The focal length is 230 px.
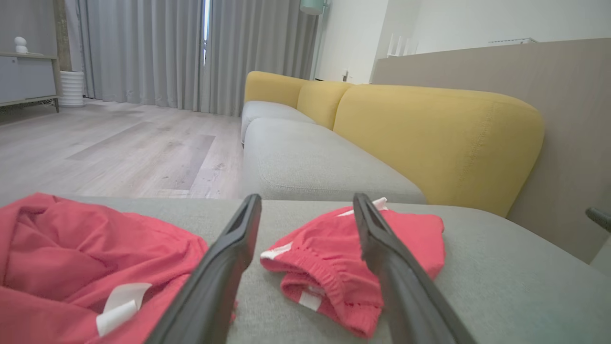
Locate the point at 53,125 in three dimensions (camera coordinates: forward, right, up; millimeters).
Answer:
(1725, -1969, 448)

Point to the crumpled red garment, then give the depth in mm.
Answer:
(71,258), 175 mm

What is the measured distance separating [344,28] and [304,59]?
1137mm

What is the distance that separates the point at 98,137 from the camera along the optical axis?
1637 mm

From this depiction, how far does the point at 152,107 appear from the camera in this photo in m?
2.977

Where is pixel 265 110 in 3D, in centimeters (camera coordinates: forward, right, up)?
(192.9, -33.1, 60.0)

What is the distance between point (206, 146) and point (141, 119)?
3.527 ft

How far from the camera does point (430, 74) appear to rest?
1258 millimetres

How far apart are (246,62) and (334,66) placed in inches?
54.25

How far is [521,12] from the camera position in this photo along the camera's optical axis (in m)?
1.042

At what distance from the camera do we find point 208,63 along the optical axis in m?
3.105

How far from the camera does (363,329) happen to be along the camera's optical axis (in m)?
0.188

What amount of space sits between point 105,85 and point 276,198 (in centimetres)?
358.6

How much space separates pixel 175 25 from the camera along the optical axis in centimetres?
285.9

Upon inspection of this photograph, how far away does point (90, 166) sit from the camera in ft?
4.028

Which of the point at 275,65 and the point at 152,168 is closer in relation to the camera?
the point at 152,168

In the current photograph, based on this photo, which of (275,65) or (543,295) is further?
(275,65)

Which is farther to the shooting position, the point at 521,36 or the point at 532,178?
the point at 521,36
